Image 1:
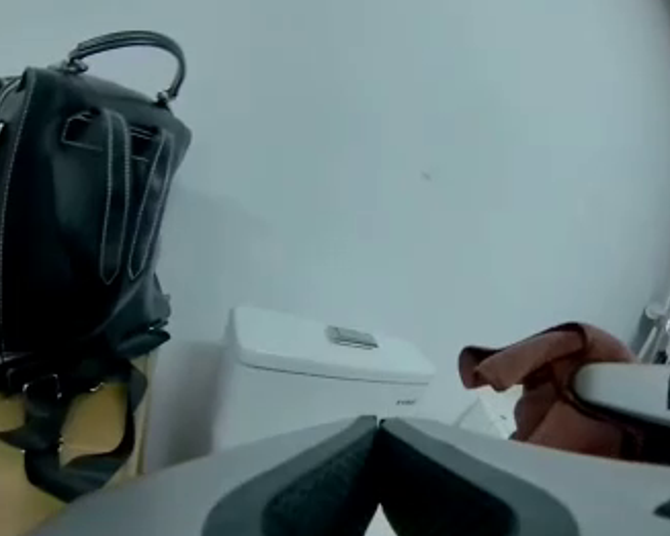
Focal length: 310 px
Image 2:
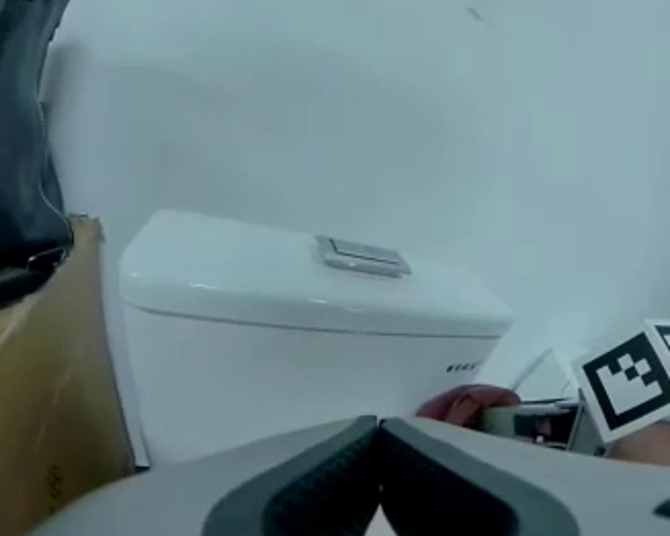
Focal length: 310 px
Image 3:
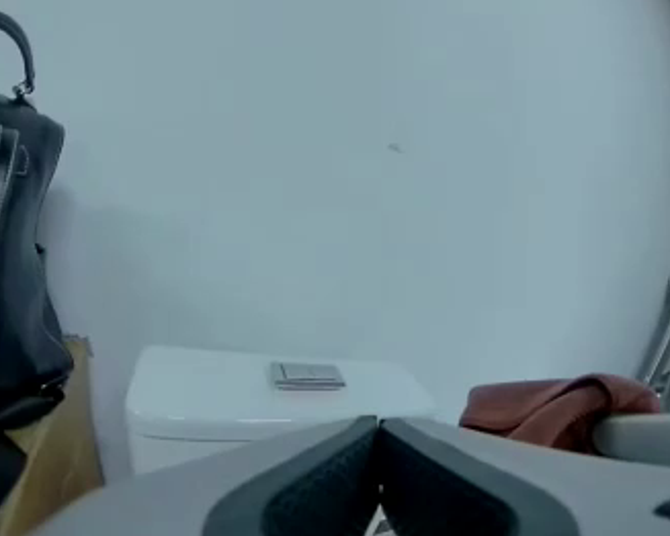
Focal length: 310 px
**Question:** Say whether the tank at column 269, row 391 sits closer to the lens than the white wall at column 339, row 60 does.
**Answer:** Yes.

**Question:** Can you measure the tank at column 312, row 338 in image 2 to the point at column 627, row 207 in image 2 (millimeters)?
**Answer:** 814

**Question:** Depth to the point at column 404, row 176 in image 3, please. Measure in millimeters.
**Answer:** 490

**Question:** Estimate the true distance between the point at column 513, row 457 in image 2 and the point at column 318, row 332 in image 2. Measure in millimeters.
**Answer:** 169

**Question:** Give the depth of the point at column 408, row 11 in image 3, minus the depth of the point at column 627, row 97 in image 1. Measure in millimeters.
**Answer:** -347

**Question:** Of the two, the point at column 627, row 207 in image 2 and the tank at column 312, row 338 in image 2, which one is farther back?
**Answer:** point at column 627, row 207 in image 2

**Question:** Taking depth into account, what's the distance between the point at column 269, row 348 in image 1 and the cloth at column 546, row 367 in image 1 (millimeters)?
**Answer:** 316

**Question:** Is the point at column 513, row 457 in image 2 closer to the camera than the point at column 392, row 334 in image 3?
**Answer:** Yes.

